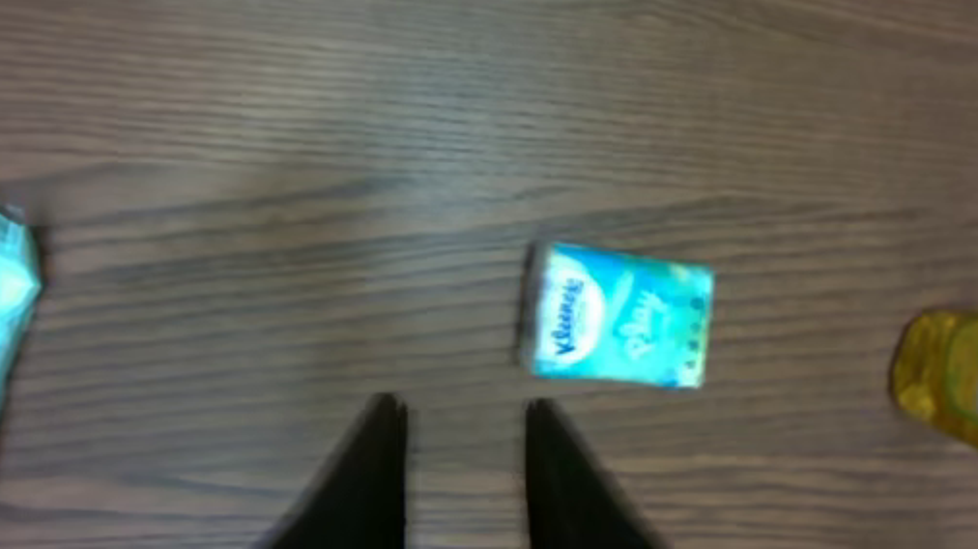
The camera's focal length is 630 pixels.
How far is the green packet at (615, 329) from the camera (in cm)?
24.7
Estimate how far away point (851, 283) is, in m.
0.304
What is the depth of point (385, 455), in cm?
7.4
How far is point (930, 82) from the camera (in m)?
0.318
